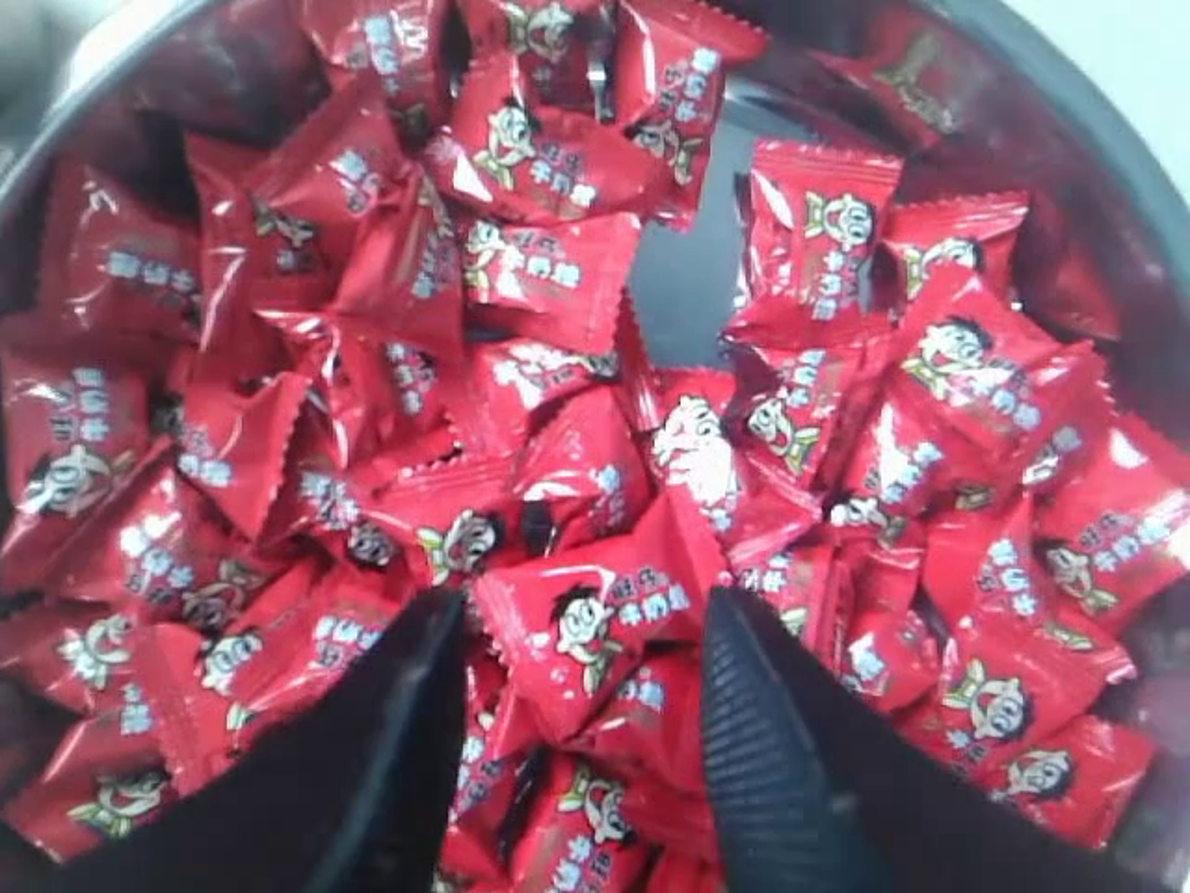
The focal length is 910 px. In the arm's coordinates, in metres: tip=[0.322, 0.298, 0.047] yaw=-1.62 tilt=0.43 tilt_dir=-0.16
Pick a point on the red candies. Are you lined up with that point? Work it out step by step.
Red candies: at (846, 224)
Spot straight below the gripper: (575, 613)
Offset right in the picture ≈ 0.051 m
Offset up in the picture ≈ 0.072 m
Picture right, in the arm's axes = (cos(yaw), sin(yaw)) = (cos(-1.62), sin(-1.62)) = (-0.049, -0.999)
Picture up, in the arm's axes = (-sin(yaw), cos(yaw)) = (0.999, -0.049)
Move = offset right * picture right + offset up * picture up = 0.051 * (-0.049, -0.999) + 0.072 * (0.999, -0.049) = (0.069, -0.054) m
New position = tip + move = (0.322, 0.298) + (0.069, -0.054) = (0.391, 0.244) m
Length of the move = sqrt(0.069^2 + (-0.054)^2) = 0.088 m
Lined up (within 0.02 m)? 0.088 >= 0.02, so no
